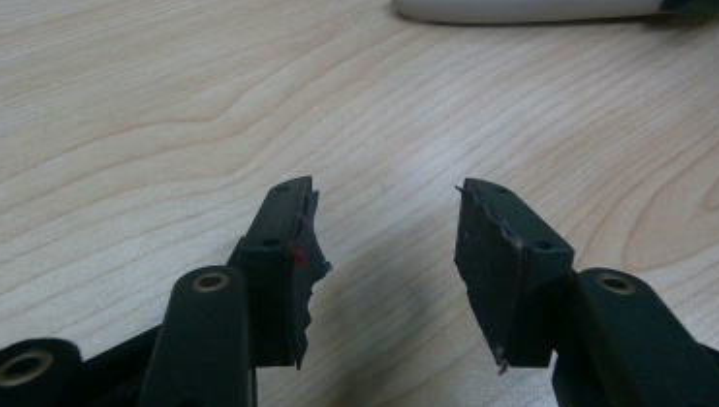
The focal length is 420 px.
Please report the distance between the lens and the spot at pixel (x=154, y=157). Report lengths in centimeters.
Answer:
14.3 centimeters.
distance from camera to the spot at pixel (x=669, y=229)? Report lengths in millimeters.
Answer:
136 millimeters.
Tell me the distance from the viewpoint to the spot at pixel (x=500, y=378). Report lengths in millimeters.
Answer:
113 millimeters.
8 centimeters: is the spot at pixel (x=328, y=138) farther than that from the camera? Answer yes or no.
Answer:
Yes.
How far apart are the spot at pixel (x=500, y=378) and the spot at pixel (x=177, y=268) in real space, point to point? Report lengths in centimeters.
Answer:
9.7 centimeters.
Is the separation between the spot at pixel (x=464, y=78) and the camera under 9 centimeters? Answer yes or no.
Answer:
No.
